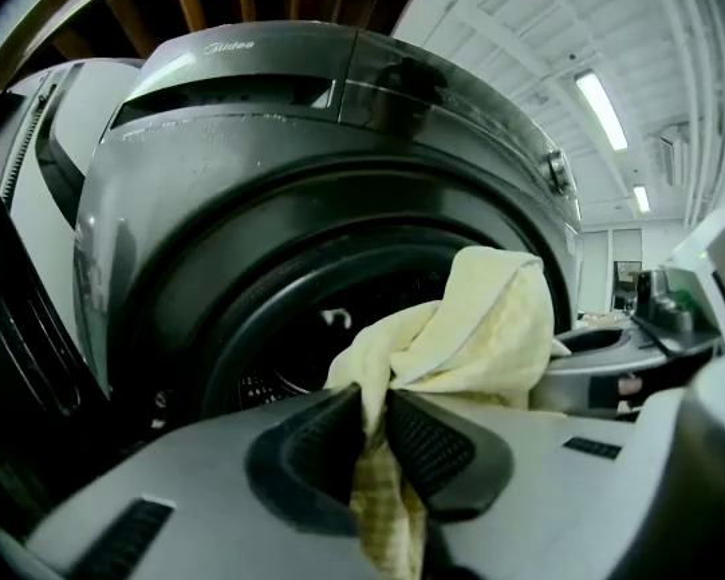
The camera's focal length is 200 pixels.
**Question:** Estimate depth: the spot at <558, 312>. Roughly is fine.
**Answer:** About 154 millimetres.

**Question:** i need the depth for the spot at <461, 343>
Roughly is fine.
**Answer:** Looks like 97 millimetres.

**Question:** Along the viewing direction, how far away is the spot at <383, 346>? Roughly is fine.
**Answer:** About 105 millimetres from the camera.

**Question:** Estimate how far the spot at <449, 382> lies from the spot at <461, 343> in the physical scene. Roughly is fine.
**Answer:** 22 millimetres

